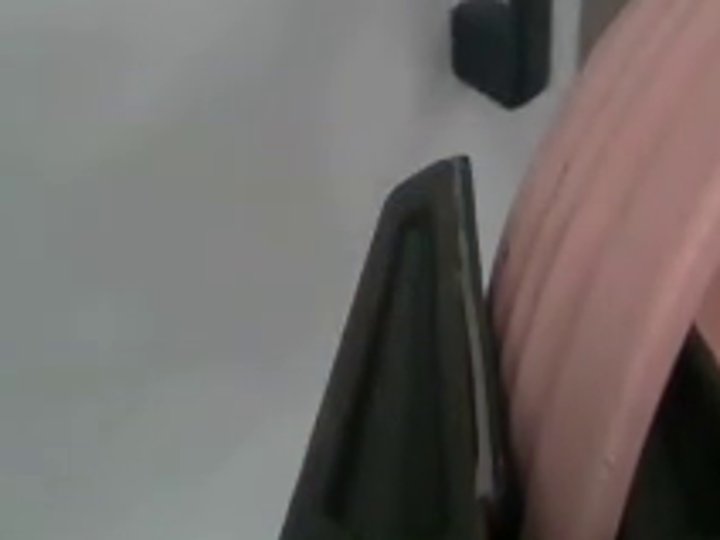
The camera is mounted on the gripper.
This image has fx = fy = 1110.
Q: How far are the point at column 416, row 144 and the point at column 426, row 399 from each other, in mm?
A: approx. 210 millimeters
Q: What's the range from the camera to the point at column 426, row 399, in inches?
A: approx. 3.2 inches
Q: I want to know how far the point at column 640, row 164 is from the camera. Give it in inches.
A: approx. 3.1 inches
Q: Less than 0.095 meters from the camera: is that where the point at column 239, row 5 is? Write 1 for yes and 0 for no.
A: 0
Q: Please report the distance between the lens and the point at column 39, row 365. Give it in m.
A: approx. 0.250 meters
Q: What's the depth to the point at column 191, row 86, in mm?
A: approx. 227 millimeters
